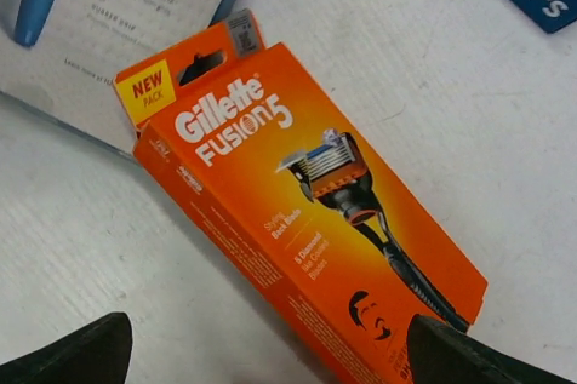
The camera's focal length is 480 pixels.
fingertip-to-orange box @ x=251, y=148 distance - 9 centimeters
